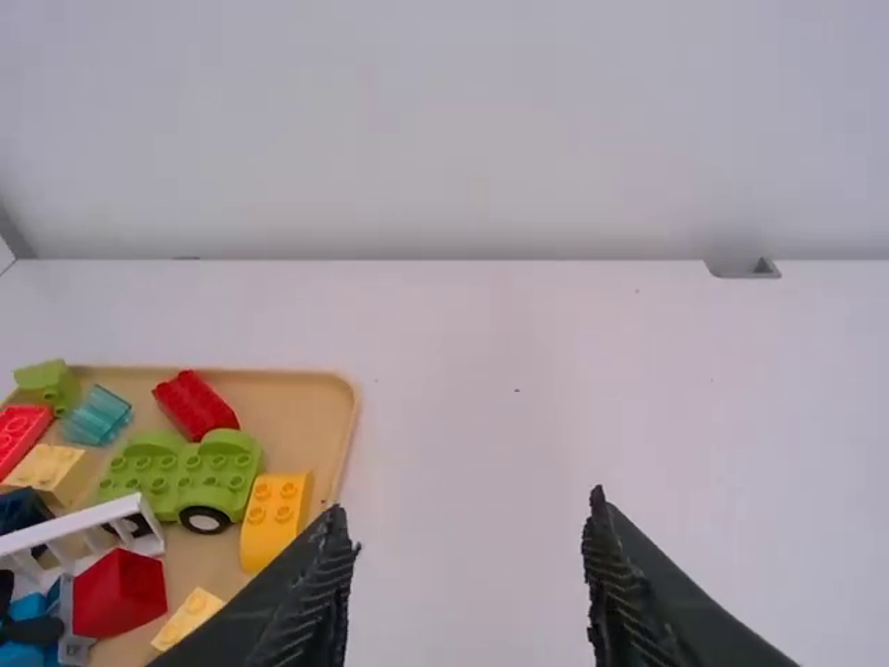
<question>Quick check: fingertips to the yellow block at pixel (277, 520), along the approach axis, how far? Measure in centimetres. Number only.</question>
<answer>16.3</answer>
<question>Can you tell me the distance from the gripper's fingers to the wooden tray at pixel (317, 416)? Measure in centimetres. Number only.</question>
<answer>31.8</answer>
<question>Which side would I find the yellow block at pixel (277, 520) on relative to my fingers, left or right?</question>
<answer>left</answer>
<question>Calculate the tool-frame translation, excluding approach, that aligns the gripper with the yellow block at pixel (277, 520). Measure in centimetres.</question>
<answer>left 10.4, then down 15.8</answer>
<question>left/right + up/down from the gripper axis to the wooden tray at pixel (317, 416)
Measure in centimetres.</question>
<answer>left 10.2, then down 15.2</answer>
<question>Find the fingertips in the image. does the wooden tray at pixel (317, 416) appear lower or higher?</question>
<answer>higher</answer>
